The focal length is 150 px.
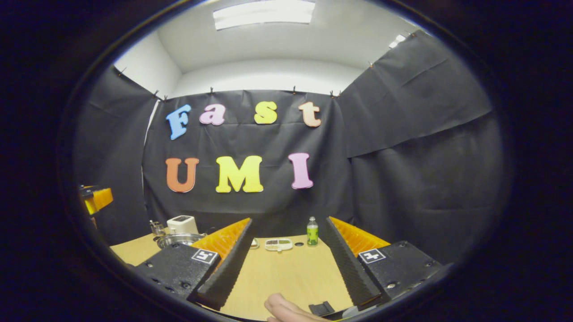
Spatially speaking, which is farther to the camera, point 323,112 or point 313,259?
point 323,112

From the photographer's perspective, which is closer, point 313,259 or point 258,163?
point 313,259

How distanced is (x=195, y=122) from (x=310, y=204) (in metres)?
1.251

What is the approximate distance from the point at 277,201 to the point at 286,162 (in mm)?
349

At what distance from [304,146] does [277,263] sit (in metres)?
0.961

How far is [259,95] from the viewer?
4.127 ft

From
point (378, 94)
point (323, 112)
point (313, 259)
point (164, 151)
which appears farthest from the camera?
point (323, 112)

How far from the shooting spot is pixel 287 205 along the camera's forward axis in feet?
3.432

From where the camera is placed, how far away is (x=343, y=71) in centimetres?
195.1

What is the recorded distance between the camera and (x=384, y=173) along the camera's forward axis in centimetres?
73.9

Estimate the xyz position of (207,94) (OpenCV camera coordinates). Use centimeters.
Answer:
(-81.5, -80.7, 112.8)

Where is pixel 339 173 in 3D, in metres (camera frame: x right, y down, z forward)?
(0.418, 0.085, 1.109)

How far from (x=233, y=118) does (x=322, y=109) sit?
0.839 metres

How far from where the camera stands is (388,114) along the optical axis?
2.236 ft

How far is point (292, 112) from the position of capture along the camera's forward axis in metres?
1.250

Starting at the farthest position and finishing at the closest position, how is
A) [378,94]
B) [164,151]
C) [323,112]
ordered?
[323,112]
[164,151]
[378,94]

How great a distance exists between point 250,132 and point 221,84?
1032mm

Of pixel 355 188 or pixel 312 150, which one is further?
pixel 312 150

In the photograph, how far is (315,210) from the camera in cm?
106.2

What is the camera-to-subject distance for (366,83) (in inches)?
32.92

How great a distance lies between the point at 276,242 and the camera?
0.749 m

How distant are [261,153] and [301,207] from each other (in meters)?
0.582

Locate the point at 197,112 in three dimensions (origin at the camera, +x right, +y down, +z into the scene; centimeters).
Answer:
(-82.5, -54.1, 105.6)
